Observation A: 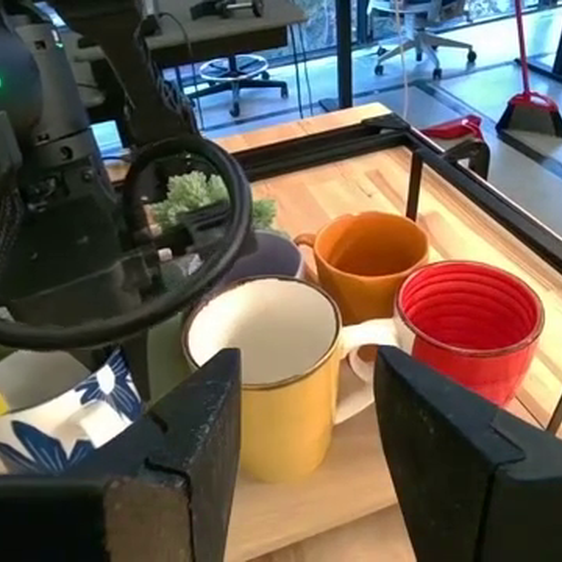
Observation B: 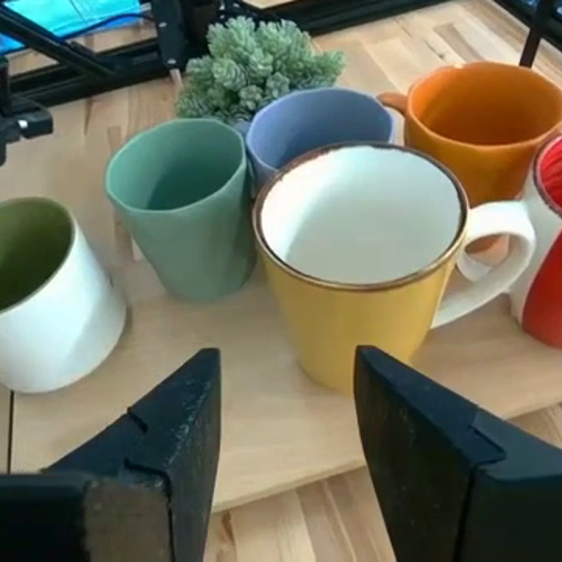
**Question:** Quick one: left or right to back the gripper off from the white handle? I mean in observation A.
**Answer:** Left

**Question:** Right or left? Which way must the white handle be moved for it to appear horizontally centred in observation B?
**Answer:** Left

